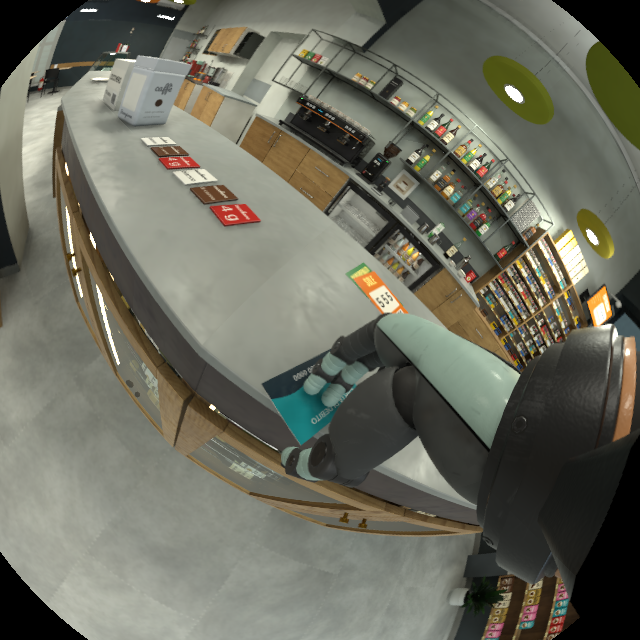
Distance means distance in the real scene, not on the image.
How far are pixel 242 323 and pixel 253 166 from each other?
0.370m

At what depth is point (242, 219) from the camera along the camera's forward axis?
26.1 centimetres

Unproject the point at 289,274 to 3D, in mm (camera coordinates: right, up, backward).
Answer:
(-34, 50, -258)

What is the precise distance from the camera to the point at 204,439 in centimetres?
36.7

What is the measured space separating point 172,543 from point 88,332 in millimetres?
1145

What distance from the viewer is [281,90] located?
2060 millimetres

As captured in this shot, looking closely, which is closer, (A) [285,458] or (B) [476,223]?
(A) [285,458]

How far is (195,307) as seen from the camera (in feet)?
0.554

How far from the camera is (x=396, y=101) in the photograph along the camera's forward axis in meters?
1.581

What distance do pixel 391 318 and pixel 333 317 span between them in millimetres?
152

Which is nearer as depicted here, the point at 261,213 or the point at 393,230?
the point at 261,213

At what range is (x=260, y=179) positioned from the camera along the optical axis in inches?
14.43

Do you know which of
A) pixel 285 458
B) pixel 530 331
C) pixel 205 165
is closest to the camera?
pixel 285 458

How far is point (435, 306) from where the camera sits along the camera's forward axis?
2.300 metres

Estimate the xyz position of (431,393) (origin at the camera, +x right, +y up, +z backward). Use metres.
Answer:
(0.031, -0.020, -0.059)

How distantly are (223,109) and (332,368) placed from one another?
147.23 inches

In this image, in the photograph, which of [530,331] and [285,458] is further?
[530,331]

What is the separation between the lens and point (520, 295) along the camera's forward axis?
7.249ft

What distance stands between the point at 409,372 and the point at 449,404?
2.3 cm

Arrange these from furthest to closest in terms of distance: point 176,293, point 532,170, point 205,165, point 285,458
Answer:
1. point 532,170
2. point 205,165
3. point 176,293
4. point 285,458

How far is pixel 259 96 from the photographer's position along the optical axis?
2.585 m

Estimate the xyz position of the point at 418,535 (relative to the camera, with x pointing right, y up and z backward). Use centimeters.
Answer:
(34.3, -75.1, -53.6)

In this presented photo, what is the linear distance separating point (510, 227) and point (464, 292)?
1.050m
